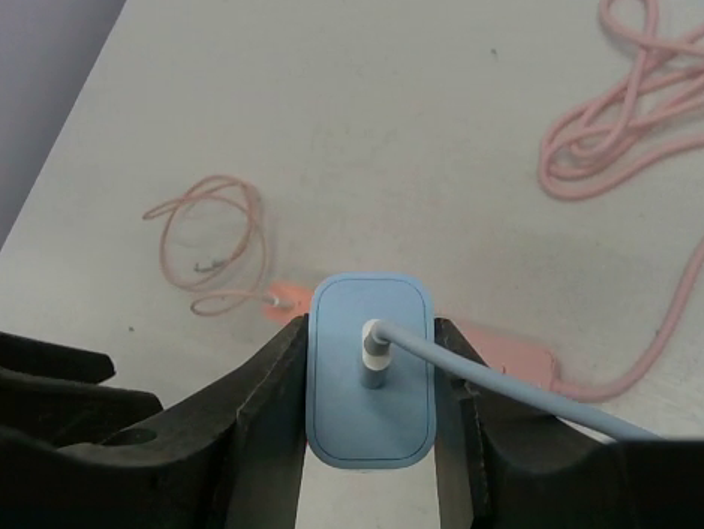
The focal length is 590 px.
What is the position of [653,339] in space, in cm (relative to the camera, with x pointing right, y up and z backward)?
(18.9, -4.7, -35.2)

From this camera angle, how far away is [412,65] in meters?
0.511

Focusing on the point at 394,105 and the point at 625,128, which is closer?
the point at 625,128

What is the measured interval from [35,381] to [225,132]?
15.10 inches

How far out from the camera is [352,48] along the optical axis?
0.550 m

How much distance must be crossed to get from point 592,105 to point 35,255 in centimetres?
59.3

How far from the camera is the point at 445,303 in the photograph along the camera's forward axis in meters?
0.426

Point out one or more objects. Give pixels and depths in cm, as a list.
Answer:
- blue plug [348, 417]: 12.1 cm

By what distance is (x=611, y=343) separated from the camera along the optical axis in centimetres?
36.3

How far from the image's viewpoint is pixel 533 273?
0.402 meters

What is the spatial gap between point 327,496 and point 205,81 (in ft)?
1.436

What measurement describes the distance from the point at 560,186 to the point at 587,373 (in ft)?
0.442

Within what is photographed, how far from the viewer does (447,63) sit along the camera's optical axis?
494 millimetres

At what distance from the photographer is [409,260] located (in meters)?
0.451

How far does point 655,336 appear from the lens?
0.353 metres

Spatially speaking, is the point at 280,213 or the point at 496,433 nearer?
the point at 496,433

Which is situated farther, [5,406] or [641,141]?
[641,141]

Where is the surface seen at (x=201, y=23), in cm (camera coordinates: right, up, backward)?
(-16.7, 26.9, -66.8)
